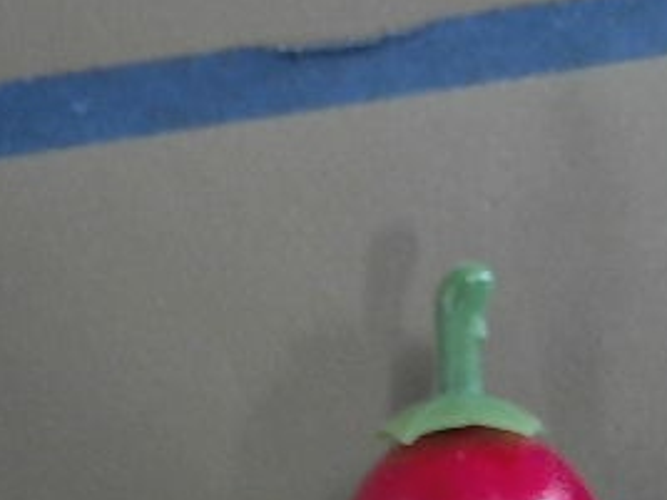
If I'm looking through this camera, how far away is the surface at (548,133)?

approximately 15.7 centimeters

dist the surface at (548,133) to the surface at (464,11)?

approximately 2.0 centimeters

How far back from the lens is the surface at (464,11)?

approximately 15.8 centimeters

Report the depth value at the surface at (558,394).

approximately 15.6 centimeters

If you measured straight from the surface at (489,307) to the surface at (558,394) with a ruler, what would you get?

approximately 1.5 centimeters

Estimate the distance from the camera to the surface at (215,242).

approximately 15.6 centimeters

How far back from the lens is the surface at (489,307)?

approximately 15.6 centimeters

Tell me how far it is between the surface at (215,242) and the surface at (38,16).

approximately 3.8 centimeters

